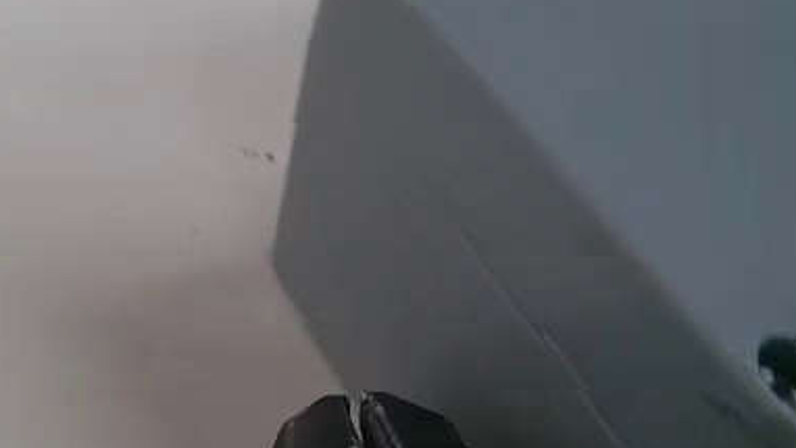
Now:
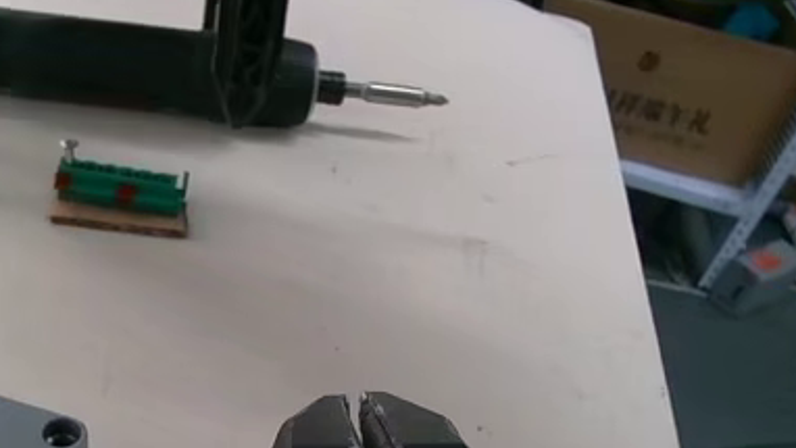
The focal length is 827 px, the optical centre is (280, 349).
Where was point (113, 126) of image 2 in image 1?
out of view
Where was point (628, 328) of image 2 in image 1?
out of view
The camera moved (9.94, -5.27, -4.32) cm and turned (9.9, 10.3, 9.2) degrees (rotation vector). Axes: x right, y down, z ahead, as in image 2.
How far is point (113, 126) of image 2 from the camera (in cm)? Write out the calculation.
Match in image 1: out of view, so can't triangulate
Depth by eye: about 34.7 cm
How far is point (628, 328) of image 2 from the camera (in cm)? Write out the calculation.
Match in image 1: out of view, so can't triangulate
Depth by eye: about 31.3 cm
